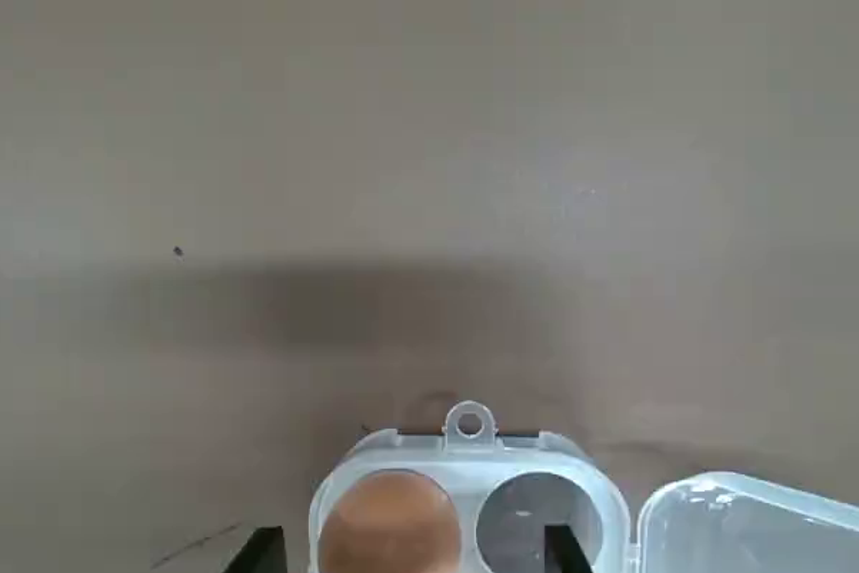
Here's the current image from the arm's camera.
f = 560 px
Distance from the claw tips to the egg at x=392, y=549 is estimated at 0.8 cm.
